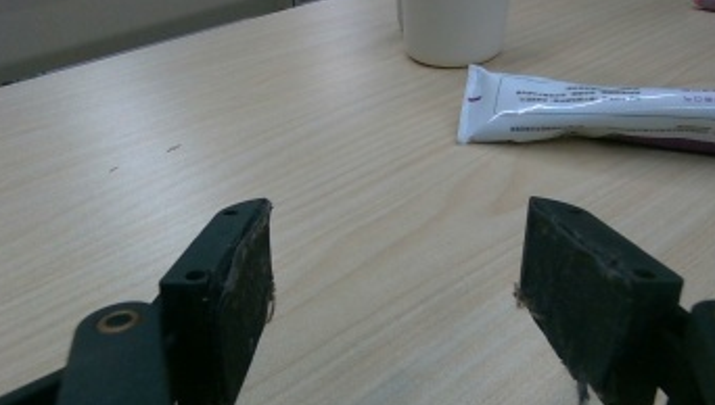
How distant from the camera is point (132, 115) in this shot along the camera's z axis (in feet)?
0.95

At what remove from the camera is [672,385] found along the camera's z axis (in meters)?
0.07

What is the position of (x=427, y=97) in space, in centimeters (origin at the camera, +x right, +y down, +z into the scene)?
(4.3, -6.4, 27.4)

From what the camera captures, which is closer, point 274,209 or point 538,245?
point 538,245

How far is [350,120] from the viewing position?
0.854 feet

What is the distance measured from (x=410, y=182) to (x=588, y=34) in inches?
8.70

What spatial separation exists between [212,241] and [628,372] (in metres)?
0.07

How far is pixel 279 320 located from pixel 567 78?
0.23 meters

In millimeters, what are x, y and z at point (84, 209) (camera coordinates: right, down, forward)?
(-129, 3, 214)

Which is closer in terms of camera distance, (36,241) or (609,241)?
(609,241)

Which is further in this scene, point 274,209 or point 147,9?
point 147,9

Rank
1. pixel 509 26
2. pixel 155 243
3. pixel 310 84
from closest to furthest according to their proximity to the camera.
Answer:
1. pixel 155 243
2. pixel 310 84
3. pixel 509 26

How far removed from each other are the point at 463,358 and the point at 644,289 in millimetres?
81

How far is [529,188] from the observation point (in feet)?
0.65

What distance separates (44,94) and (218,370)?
1.154ft

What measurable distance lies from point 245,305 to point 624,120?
19.0 cm

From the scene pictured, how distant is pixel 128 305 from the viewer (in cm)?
7.0

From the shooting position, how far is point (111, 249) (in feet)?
0.62

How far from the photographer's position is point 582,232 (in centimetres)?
8.2

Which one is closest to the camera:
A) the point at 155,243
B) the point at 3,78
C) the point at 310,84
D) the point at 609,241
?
the point at 609,241

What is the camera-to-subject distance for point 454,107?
0.857 ft

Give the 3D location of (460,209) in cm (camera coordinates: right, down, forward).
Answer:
(4.4, 0.3, 19.2)

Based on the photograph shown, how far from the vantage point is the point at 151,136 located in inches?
10.48
